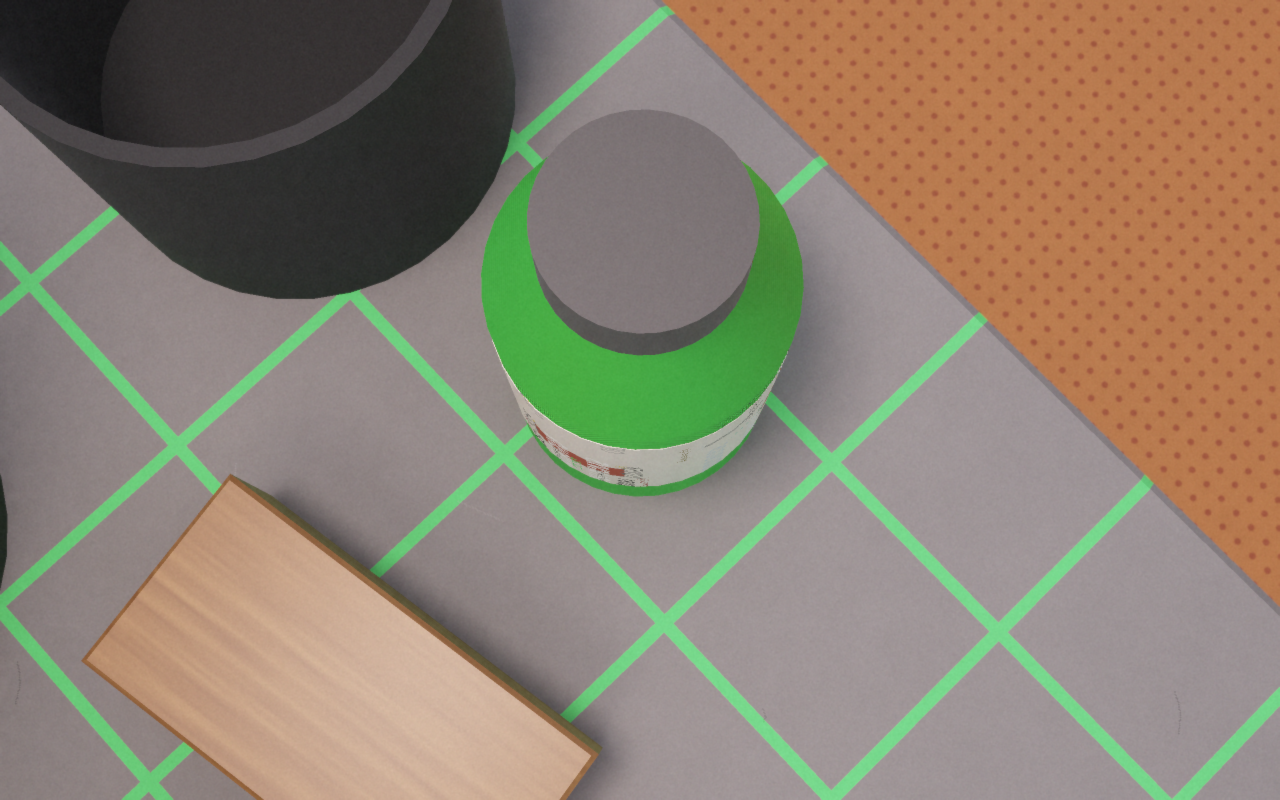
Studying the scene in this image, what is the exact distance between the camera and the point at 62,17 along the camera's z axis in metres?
0.277

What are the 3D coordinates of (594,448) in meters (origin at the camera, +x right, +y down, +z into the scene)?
(-0.007, 0.008, 0.237)

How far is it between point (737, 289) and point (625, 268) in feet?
0.048

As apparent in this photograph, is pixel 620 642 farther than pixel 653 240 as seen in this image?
Yes

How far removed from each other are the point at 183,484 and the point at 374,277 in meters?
0.053

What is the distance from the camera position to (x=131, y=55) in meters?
0.299

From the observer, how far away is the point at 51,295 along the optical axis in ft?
0.964

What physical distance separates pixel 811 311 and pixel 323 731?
0.119 metres

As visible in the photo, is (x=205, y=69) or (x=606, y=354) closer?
(x=606, y=354)

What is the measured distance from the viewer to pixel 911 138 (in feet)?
3.861

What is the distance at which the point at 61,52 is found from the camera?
0.277m

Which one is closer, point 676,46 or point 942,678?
point 942,678

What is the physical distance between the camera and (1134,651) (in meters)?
0.282

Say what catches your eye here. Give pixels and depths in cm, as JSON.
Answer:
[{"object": "bottle", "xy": [642, 301], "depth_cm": 19.4}]

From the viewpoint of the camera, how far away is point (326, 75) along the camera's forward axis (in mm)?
298

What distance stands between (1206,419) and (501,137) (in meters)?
0.959

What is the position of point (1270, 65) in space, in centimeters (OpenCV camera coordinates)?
(49.1, -26.0, 118.9)

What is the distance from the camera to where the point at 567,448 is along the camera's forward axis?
0.250 metres
